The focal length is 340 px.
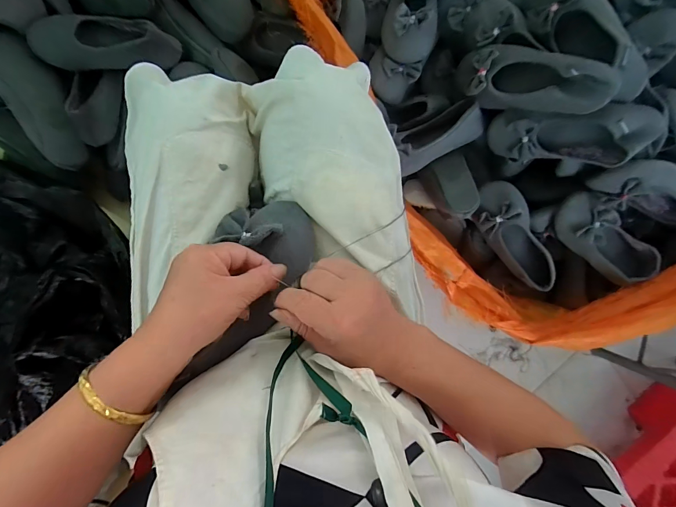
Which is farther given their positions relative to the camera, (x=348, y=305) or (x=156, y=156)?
(x=156, y=156)

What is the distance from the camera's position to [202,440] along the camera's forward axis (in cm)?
22.0

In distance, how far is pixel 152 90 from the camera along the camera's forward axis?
1.202 feet

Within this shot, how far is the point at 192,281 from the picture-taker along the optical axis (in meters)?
0.26

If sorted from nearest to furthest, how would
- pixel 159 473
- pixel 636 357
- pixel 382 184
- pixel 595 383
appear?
pixel 159 473 < pixel 382 184 < pixel 636 357 < pixel 595 383

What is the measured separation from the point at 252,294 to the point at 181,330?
62 mm

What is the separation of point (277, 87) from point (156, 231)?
0.650ft

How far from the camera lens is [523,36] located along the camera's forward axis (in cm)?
58.0

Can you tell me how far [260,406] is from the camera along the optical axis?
0.785 feet

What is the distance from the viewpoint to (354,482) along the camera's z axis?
196 mm

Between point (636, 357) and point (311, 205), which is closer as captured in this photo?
point (311, 205)

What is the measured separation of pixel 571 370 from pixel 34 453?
117.2cm

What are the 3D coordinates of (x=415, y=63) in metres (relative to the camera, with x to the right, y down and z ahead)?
(0.148, -0.366, 0.650)

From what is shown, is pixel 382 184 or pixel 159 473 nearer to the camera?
pixel 159 473

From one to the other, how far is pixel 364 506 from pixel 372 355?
4.28 inches

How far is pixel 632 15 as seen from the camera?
23.51 inches

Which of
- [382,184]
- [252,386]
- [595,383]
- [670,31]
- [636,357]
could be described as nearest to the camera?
[252,386]

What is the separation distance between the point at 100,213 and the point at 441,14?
29.16 inches

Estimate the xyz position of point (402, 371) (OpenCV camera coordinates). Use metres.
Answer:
(0.058, 0.105, 0.301)

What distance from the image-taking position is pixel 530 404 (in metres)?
0.32

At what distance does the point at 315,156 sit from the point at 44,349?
450mm

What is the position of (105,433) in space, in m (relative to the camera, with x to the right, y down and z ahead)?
(-0.162, 0.125, 0.235)

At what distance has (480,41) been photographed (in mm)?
614
